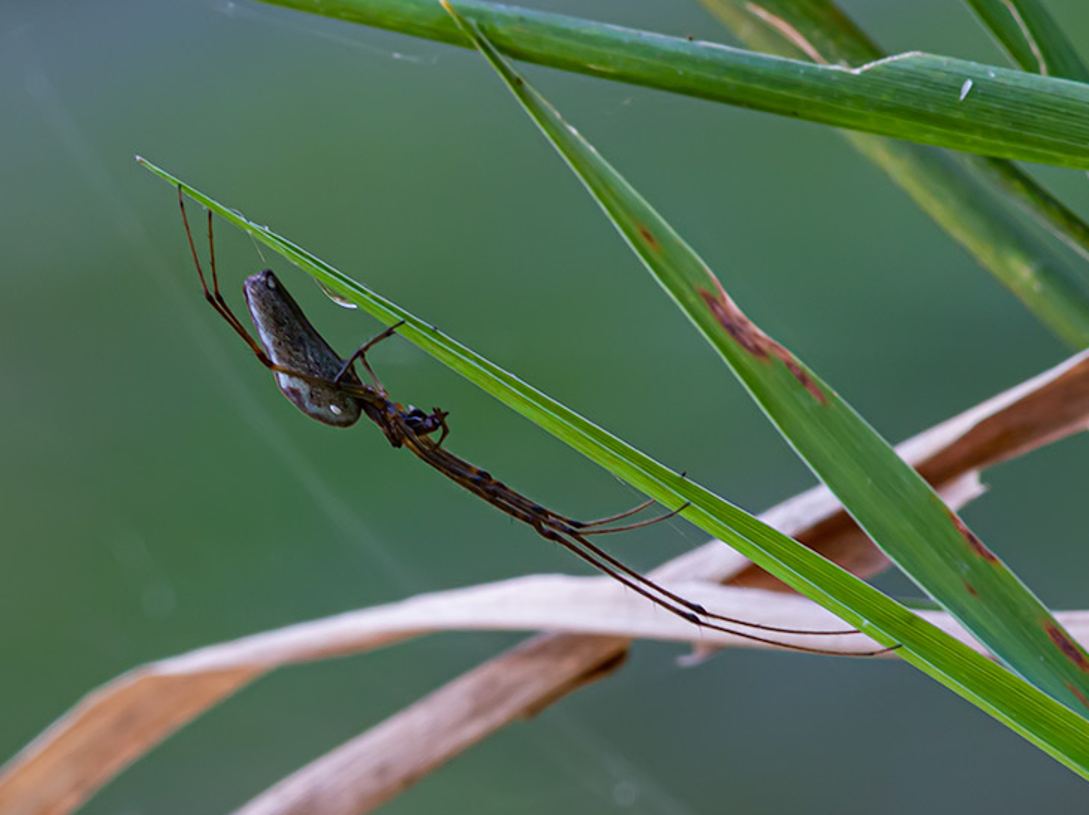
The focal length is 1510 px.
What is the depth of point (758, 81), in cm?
4.6
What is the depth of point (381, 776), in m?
0.07
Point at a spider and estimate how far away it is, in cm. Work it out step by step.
Pixel: (426, 436)
Edge pixels: (177, 202), (879, 654)
Apparent size = √((879 - 177)² + (654 - 202)²) = 835 px
True size ≈ 3.7 cm
Depth = focal length × true size / apparent size = 1510 × 3.7 / 835 = 6.7 cm
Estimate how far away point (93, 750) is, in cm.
7.9
